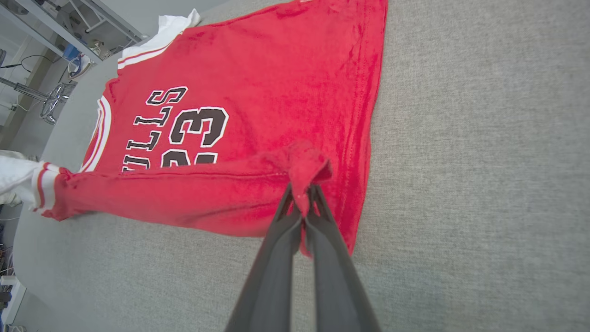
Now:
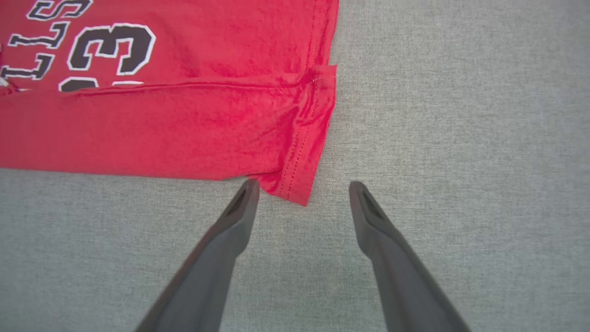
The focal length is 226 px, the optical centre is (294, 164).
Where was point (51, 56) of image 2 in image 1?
[159, 132]
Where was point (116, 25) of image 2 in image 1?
[202, 108]
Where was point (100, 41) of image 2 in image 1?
[191, 121]
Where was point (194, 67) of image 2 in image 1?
[254, 139]
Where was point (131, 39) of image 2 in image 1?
[211, 119]
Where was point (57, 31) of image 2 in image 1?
[164, 113]
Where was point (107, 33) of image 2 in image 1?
[196, 114]
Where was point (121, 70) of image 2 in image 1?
[204, 143]
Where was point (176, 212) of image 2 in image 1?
[236, 265]
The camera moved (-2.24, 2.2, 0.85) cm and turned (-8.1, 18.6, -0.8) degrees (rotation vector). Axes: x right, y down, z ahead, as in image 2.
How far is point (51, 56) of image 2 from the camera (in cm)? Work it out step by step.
Same point in image 1: (159, 132)
Lens distortion: too large to triangulate
Estimated depth ≈ 18.6 cm
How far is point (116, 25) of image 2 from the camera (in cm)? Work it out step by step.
Same point in image 1: (202, 108)
Lens distortion: too large to triangulate
Estimated depth ≈ 18.2 cm
